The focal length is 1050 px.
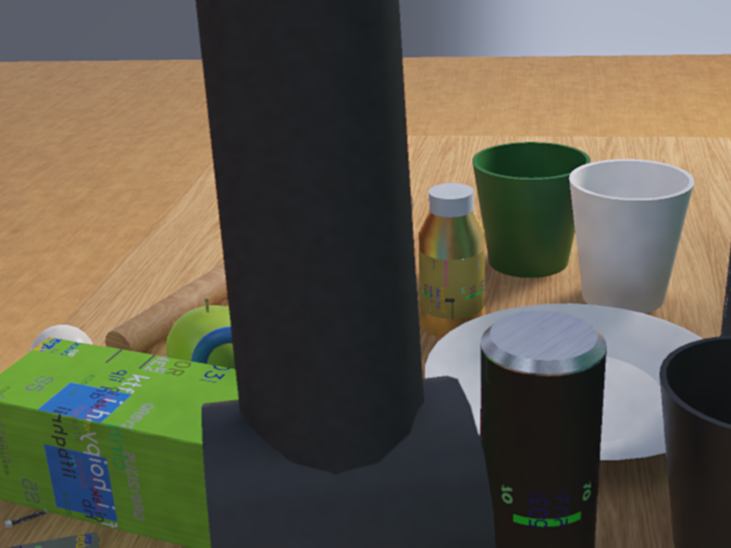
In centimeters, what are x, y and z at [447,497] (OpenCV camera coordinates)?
(1.8, 4.9, 23.2)

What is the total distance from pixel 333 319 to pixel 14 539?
39.3cm

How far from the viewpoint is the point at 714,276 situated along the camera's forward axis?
31.53 inches

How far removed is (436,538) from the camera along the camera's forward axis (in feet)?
0.760

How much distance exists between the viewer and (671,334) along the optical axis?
687 mm

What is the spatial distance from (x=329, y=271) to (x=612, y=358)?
19.69 inches

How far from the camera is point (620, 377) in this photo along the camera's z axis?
2.183ft

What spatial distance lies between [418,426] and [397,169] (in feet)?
0.195

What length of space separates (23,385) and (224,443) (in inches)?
14.17

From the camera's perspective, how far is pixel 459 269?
0.708 m

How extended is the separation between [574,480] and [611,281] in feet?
1.017

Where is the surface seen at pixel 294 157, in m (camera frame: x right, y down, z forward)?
(-0.015, -0.024, 0.215)

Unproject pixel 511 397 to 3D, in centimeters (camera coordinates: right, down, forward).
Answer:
(6.1, 5.1, 43.9)

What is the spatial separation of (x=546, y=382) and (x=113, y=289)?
48.2cm

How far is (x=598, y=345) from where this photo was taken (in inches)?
17.41

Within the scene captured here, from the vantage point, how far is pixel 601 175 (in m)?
0.775

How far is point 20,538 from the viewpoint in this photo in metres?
0.548

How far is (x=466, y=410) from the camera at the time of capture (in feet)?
0.797
